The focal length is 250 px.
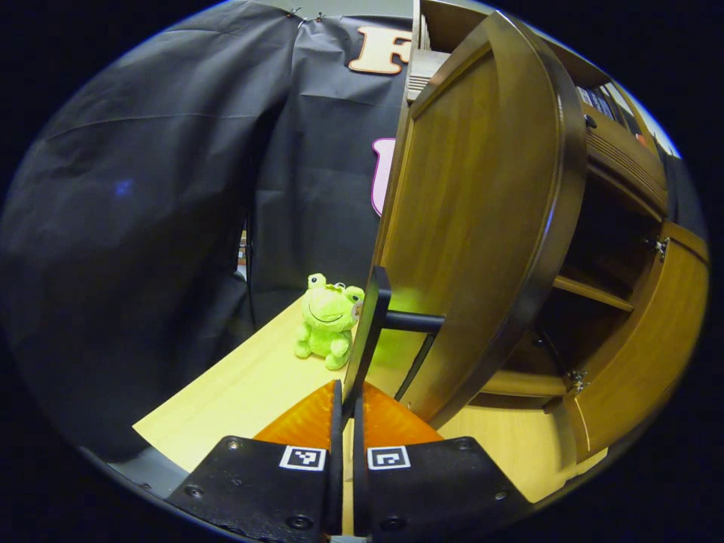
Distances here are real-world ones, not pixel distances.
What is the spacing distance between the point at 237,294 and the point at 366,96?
30.90 inches

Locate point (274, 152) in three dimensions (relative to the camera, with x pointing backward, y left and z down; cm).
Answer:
(-55.6, 23.4, -37.1)

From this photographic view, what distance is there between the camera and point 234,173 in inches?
17.88

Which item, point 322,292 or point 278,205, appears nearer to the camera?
point 322,292

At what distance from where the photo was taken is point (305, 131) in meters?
0.579

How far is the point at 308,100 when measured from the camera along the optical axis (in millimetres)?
535

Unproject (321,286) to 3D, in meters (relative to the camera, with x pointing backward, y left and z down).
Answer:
(-0.510, 0.086, 0.038)

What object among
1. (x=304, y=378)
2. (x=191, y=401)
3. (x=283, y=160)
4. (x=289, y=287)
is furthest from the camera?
(x=289, y=287)

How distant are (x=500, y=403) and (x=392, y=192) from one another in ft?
1.874

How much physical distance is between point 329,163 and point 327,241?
267mm

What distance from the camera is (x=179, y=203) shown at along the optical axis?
356 mm

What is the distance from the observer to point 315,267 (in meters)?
0.755

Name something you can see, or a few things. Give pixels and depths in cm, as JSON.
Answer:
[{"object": "green plush frog", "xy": [327, 320], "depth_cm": 47.9}, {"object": "light wooden table", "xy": [229, 400], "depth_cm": 34.4}]

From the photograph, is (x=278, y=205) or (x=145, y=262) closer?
(x=145, y=262)

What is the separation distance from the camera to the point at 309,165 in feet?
2.048

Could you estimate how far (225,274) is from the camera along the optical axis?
594 millimetres

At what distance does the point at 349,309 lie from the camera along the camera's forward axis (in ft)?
1.629

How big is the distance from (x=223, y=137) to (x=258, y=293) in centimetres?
52.4
